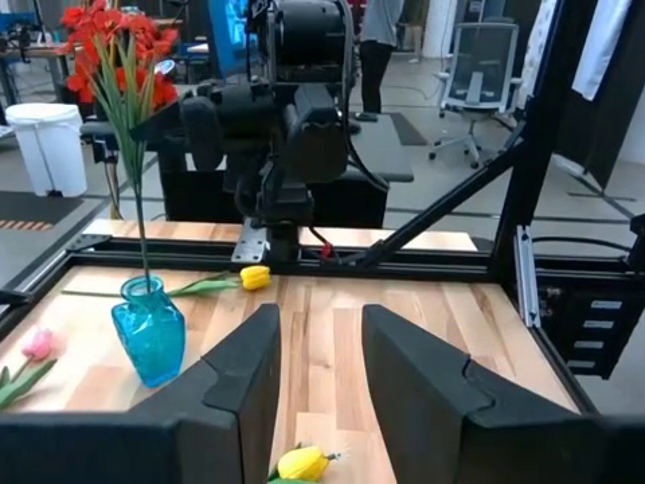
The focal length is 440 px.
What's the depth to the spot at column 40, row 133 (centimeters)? Around 282.3cm.
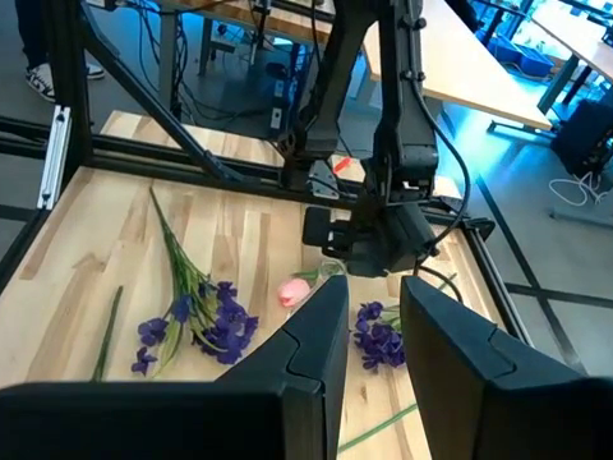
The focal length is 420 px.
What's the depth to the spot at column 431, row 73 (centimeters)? Around 152.5cm.
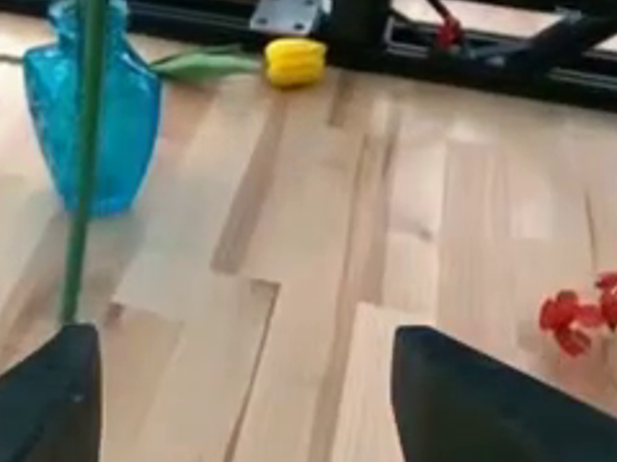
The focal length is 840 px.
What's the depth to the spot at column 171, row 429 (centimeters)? Around 39.4cm.
